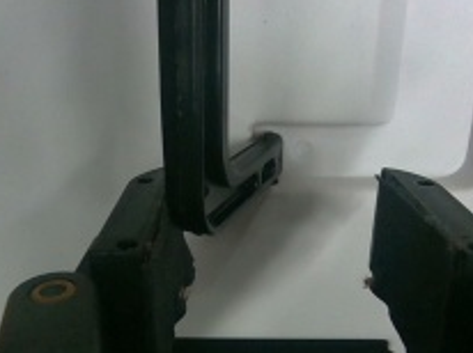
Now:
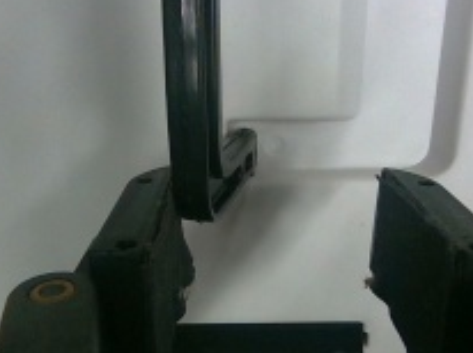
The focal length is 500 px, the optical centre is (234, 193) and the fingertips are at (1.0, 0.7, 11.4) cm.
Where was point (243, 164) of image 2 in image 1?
[260, 170]
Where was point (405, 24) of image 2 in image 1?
[447, 23]
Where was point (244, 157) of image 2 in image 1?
[264, 162]
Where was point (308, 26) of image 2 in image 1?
[343, 25]
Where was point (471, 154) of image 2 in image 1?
out of view
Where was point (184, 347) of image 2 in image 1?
out of view
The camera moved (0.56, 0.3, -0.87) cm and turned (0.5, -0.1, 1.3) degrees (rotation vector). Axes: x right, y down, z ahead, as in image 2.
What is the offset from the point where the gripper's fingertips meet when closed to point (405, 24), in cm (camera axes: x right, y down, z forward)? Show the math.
In image 1: (447, 23)
Lens distortion: small
With the camera's turn undone = (447, 23) rotated by (-0.5, 0.1, -1.3) degrees = (444, 23)
Parallax in x = 444 - 405 = 39 px
Pixels from centre = 444 - 234 = 210 px
Depth = (focal length * move right - pixels from centre * move ahead) / parallax = (500 * 0.56 - 210 * (-0.87)) / 39 = (280 - (-182.7)) / 39 = 462.7 / 39 = 11.9 cm
Right of the camera = (x - centre x) * depth / focal length = (405 - 234) * 11.9 / 500 = 4.1 cm
Down from the camera = (y - centre y) * depth / focal length = (24 - 193) * 11.9 / 500 = -4.0 cm
From the fingertips = (right, down, depth) - fingertips = (4.1, -4.0, 11.9) - (1.0, 0.7, 11.4) = (3.1, -4.7, 0.5) cm
Between the fingers? no
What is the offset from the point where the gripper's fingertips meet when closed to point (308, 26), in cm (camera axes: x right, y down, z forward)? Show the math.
In image 1: (343, 25)
Lens distortion: small
With the camera's turn undone = (343, 25) rotated by (-0.5, 0.1, -1.3) degrees = (340, 27)
Parallax in x = 340 - 308 = 32 px
Pixels from centre = 340 - 234 = 106 px
Depth = (focal length * move right - pixels from centre * move ahead) / parallax = (500 * 0.56 - 106 * (-0.87)) / 32 = (280 - (-92.22)) / 32 = 372.22 / 32 = 11.6 cm
Right of the camera = (x - centre x) * depth / focal length = (308 - 234) * 11.6 / 500 = 1.7 cm
Down from the camera = (y - centre y) * depth / focal length = (26 - 193) * 11.6 / 500 = -3.9 cm
From the fingertips = (right, down, depth) - fingertips = (1.7, -3.9, 11.6) - (1.0, 0.7, 11.4) = (0.7, -4.6, 0.2) cm
Between the fingers? no
